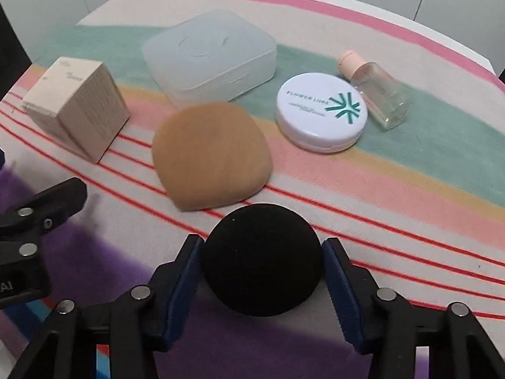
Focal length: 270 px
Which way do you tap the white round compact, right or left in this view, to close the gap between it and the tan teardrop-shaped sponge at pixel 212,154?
left
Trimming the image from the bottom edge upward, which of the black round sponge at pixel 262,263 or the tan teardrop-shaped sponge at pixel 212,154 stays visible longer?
the tan teardrop-shaped sponge
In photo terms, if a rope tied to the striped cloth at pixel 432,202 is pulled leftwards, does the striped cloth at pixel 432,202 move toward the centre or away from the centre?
toward the centre
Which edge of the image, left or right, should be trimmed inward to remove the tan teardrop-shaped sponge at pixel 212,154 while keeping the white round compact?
left
